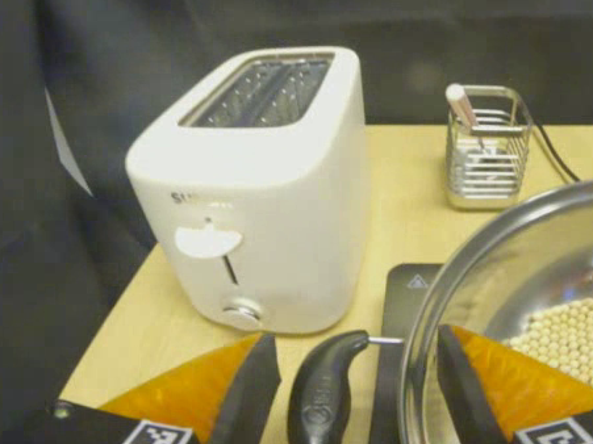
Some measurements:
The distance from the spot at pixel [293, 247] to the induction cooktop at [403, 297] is 0.097 metres.
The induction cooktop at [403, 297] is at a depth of 0.291 metres.
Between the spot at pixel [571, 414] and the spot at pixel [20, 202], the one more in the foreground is the spot at pixel [571, 414].
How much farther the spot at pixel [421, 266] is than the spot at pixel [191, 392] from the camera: 0.185 metres.
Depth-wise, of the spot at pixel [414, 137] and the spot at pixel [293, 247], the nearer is the spot at pixel [293, 247].
